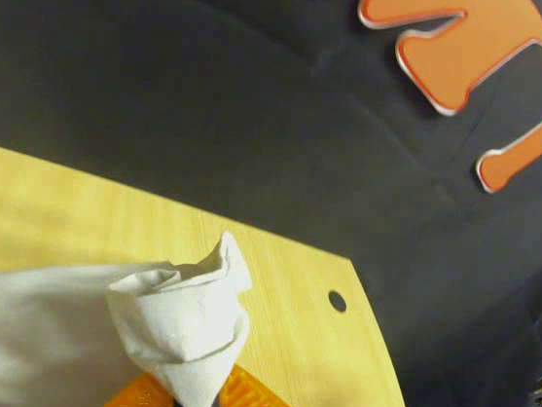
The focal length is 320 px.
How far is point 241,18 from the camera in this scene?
0.226 metres

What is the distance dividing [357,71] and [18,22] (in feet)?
1.071

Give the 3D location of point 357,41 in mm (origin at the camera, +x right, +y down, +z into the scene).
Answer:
(88, -167, 243)

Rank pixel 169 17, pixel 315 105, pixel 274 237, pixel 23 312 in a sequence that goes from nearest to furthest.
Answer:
pixel 23 312
pixel 169 17
pixel 315 105
pixel 274 237

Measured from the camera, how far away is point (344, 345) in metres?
0.360

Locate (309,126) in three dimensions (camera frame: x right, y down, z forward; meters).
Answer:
(0.043, -0.090, 0.314)

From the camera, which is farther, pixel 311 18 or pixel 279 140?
pixel 279 140

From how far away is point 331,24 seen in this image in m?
0.231

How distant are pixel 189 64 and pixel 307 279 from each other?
0.335 metres

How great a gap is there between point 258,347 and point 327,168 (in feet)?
0.780

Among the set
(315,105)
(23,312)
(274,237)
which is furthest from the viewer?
(274,237)

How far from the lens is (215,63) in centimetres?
26.0

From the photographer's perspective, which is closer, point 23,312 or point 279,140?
point 23,312

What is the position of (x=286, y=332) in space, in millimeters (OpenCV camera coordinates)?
(24, 168, 334)

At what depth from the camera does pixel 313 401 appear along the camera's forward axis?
10.67 inches

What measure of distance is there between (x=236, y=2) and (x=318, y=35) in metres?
0.077

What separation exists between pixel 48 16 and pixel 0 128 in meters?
0.171

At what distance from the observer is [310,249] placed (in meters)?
0.470

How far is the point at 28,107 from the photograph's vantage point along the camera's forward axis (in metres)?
0.248

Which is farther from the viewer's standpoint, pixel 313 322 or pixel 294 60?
pixel 313 322

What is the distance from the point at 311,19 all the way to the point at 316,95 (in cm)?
8.6

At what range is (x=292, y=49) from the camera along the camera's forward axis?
0.252 m

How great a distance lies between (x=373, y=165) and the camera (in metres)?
0.358
